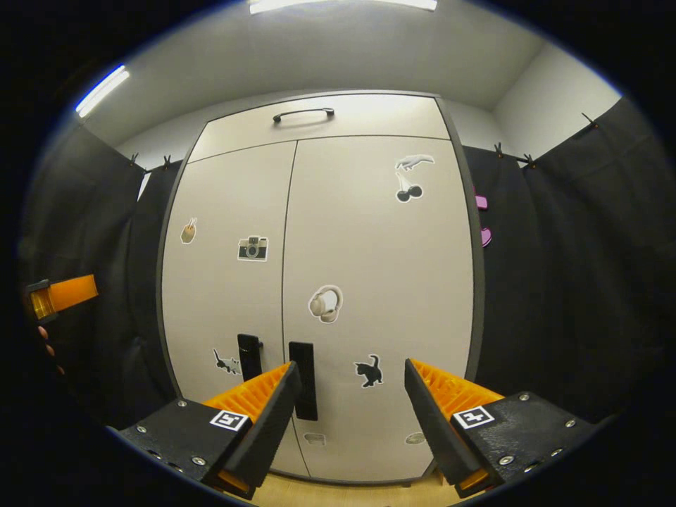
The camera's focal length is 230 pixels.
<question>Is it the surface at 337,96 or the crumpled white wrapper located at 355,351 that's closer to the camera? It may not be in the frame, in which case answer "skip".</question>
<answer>skip</answer>
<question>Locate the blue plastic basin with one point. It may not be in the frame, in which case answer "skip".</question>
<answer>skip</answer>
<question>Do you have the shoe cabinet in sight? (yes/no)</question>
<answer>Yes</answer>
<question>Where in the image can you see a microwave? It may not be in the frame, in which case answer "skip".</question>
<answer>skip</answer>
